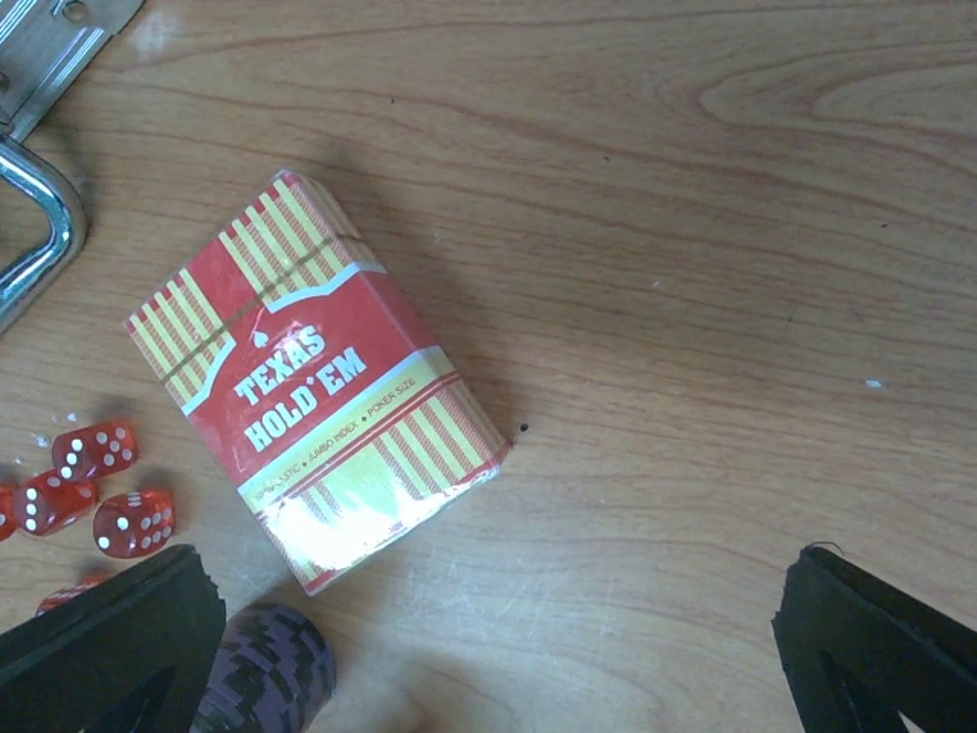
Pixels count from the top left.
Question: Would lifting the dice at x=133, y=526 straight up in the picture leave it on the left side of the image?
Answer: yes

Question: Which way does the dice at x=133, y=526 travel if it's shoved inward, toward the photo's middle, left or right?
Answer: right

